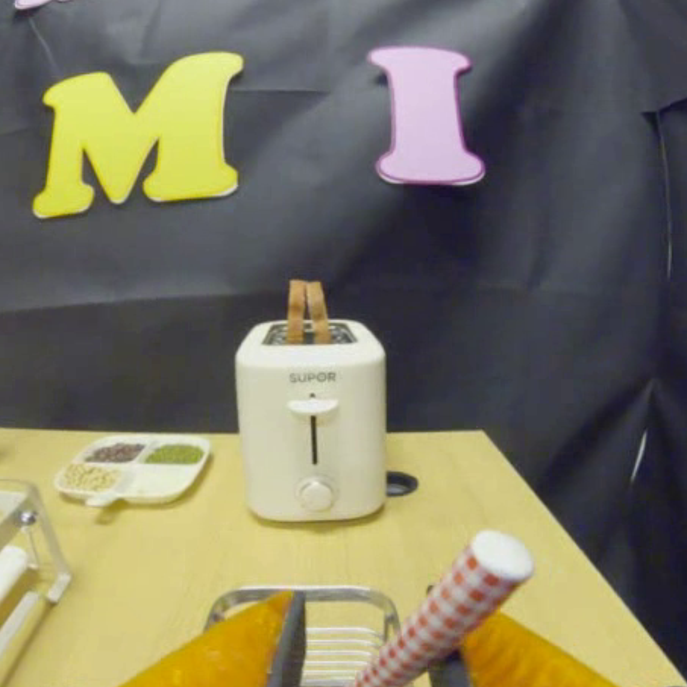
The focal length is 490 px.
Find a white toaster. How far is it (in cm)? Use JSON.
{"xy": [311, 393], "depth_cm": 36.8}
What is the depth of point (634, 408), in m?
0.80
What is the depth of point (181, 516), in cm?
40.9
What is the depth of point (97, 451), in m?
0.52
